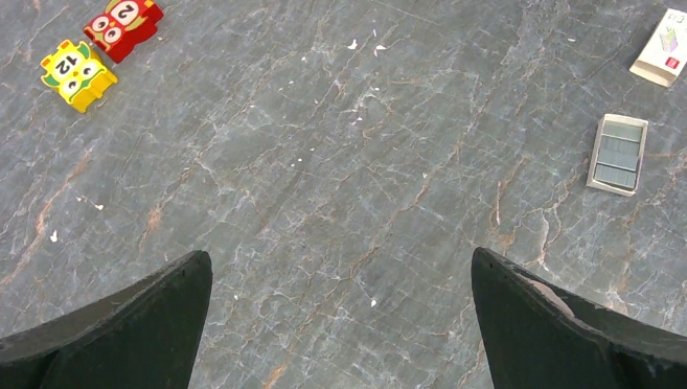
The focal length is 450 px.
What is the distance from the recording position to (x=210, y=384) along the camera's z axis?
0.329 metres

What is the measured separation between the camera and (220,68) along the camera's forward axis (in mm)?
425

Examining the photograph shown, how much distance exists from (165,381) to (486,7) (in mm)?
393

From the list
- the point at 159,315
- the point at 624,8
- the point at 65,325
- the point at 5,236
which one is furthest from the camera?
the point at 5,236

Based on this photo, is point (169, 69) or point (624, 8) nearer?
point (624, 8)

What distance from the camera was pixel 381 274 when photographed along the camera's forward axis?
1.097 ft

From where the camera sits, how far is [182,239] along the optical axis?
1.222ft

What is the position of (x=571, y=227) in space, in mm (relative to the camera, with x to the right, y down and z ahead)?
(163, 24, 322)

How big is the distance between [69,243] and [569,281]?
40.3cm

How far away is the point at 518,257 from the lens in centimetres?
32.1

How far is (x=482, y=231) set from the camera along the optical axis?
1.088 ft

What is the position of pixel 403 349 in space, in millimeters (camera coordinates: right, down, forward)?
(42, 109, 314)

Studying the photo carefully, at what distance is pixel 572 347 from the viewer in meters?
0.082

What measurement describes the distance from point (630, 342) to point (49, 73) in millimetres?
513

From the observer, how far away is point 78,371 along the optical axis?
0.245ft

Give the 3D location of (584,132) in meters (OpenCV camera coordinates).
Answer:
(0.184, -0.047, 0.344)

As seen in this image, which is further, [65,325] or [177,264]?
[177,264]

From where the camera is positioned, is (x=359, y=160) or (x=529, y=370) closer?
(x=529, y=370)

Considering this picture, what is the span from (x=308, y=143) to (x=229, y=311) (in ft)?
0.488

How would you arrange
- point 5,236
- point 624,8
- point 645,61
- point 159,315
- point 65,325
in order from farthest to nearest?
point 5,236 → point 624,8 → point 645,61 → point 159,315 → point 65,325

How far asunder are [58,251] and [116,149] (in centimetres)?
10.3

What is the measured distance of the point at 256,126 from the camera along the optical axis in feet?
1.301

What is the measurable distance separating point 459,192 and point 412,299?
0.088 metres
